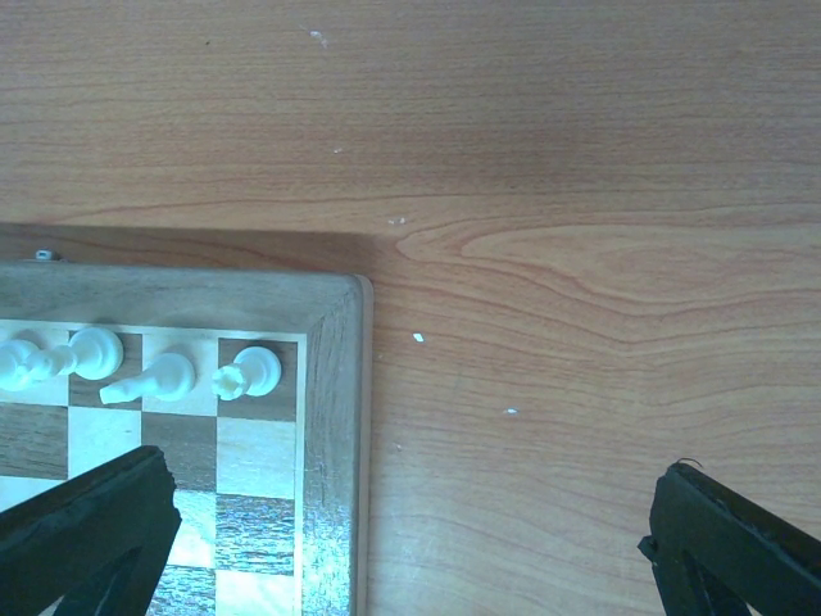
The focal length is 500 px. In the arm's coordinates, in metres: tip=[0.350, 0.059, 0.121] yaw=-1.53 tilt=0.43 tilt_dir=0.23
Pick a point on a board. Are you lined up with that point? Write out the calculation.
Board: pixel (270, 469)
Where the gripper would land: (441, 382)
Offset right in the image: about -0.063 m
Offset up in the image: about -0.029 m
Image right, in the arm's axes = (cos(yaw), sin(yaw)) = (cos(-1.53), sin(-1.53)) = (0.041, -0.999)
Image up, in the arm's axes = (-sin(yaw), cos(yaw)) = (0.999, 0.041)
Move = offset right * image right + offset up * image up = -0.063 * (0.041, -0.999) + (-0.029) * (0.999, 0.041) = (-0.032, 0.062) m
New position = tip + move = (0.350, 0.059) + (-0.032, 0.062) = (0.318, 0.121) m
Length of the move = sqrt((-0.032)^2 + 0.062^2) = 0.070 m
Lined up (within 0.02 m)? 0.070 >= 0.02, so no
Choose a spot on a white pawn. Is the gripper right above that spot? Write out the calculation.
White pawn: pixel (254, 372)
Where the gripper would land: (441, 382)
Offset right in the image: about -0.064 m
Offset up in the image: about 0.009 m
Image right, in the arm's axes = (cos(yaw), sin(yaw)) = (cos(-1.53), sin(-1.53)) = (0.041, -0.999)
Image up, in the arm's axes = (-sin(yaw), cos(yaw)) = (0.999, 0.041)
Move = offset right * image right + offset up * image up = -0.064 * (0.041, -0.999) + 0.009 * (0.999, 0.041) = (0.006, 0.064) m
New position = tip + move = (0.350, 0.059) + (0.006, 0.064) = (0.356, 0.123) m
Length of the move = sqrt(0.006^2 + 0.064^2) = 0.064 m
Lined up (within 0.02 m)? 0.064 >= 0.02, so no
